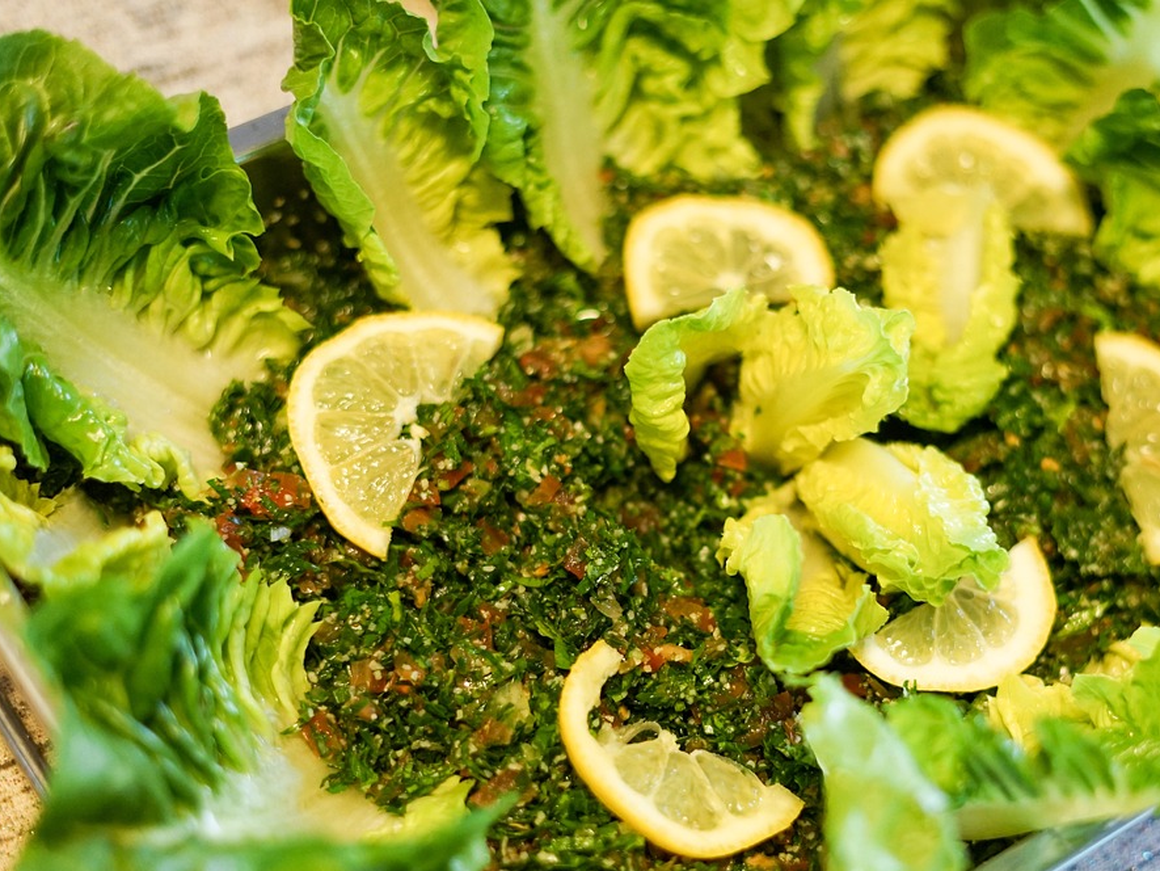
Measured from the camera, the lemon slice at pixel 666,775 is 0.370 metres away.
From the green lettuce leaf at pixel 212,775 to the tray handle at pixel 32,760 it is 0.064 metres.
Judging from the image, the lemon slice at pixel 666,775 is about 0.057 metres long.
